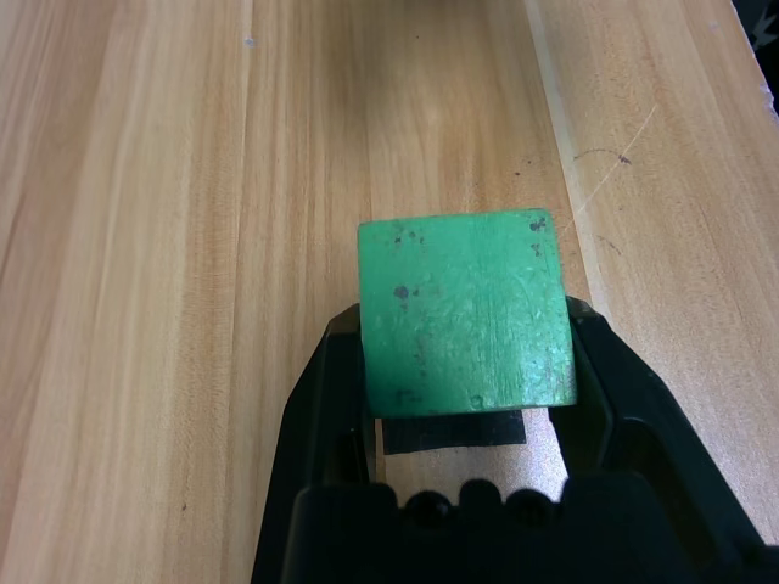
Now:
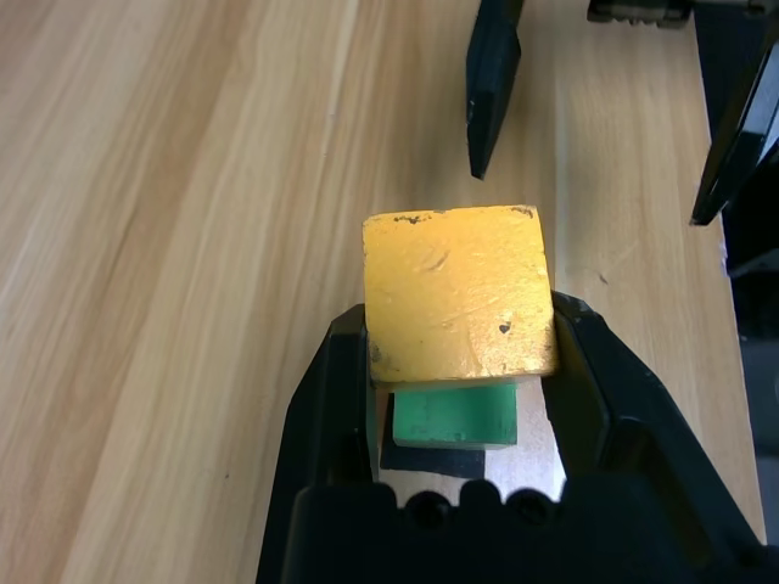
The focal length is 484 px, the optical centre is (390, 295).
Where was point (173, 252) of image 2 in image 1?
[76, 238]
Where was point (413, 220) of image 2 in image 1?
moved
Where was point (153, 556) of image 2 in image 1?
out of view
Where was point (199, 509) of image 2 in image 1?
[154, 558]
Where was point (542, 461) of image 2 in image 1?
hidden
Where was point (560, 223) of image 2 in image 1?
[554, 104]
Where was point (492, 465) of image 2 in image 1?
[532, 421]
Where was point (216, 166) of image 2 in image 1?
[115, 126]
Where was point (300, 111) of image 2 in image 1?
[208, 43]
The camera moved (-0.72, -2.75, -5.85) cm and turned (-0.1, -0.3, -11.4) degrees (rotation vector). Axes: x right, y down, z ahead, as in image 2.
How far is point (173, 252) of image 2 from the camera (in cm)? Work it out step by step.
Same point in image 1: (76, 238)
Lens distortion: small
With the camera's turn undone = (76, 238) rotated by (0.1, 0.3, 11.4) degrees = (97, 177)
Parallax in x = 97 - 173 = -76 px
Pixels from centre = 97 - 390 = -293 px
Depth = (focal length * move right - pixels from centre * move ahead) / parallax = (484 * (-0.72) - (-293) * (-5.85)) / (-76) = (-348.48 - 1714.05) / (-76) = -2062.53 / (-76) = 27.1 cm
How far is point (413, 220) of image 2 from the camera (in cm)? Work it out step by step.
Same point in image 1: it moved, so can't triangulate
Depth by eye ≈ 11.6 cm
